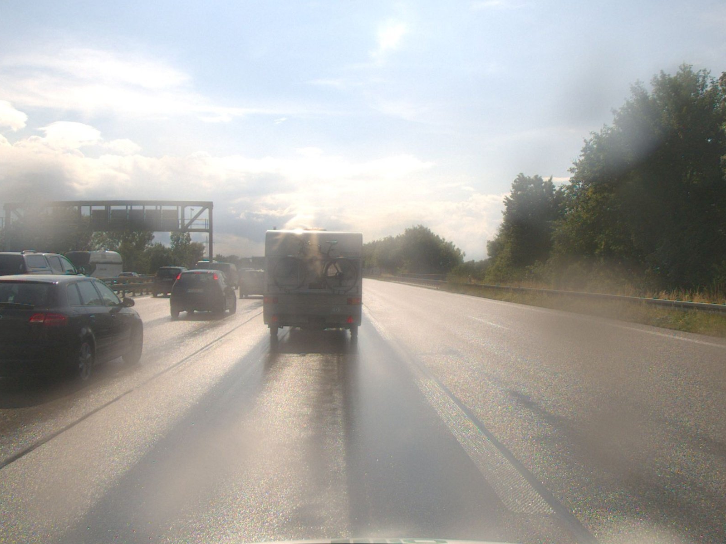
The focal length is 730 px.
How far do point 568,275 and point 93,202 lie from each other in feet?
166

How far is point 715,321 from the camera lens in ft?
66.3

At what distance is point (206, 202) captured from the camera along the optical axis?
73410 millimetres

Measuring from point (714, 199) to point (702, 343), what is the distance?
46.9 ft

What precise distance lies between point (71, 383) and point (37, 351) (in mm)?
747

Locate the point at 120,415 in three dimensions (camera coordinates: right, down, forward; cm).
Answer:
(-254, 143, 762)

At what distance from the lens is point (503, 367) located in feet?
39.4

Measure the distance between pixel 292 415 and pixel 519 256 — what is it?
4964 cm

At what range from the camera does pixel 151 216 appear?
74005 mm

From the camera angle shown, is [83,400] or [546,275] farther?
[546,275]

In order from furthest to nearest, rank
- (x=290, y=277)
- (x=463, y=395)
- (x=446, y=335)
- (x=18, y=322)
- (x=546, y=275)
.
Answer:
(x=546, y=275) > (x=446, y=335) > (x=290, y=277) > (x=463, y=395) > (x=18, y=322)

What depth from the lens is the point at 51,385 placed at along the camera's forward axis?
8878 millimetres

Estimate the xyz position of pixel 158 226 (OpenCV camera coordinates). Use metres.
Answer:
(-20.72, -4.37, 73.84)

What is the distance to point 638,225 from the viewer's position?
3461cm

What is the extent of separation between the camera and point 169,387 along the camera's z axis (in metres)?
9.62

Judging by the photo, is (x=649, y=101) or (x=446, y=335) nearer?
(x=446, y=335)

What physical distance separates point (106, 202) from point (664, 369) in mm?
68712

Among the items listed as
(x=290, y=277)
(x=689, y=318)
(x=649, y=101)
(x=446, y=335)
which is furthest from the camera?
(x=649, y=101)

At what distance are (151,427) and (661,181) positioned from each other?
30476mm

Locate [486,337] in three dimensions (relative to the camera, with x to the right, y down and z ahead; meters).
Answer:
(2.93, 1.48, 17.40)

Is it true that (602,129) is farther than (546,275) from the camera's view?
No

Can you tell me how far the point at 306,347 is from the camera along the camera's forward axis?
15503mm

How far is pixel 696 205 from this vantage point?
2974 centimetres
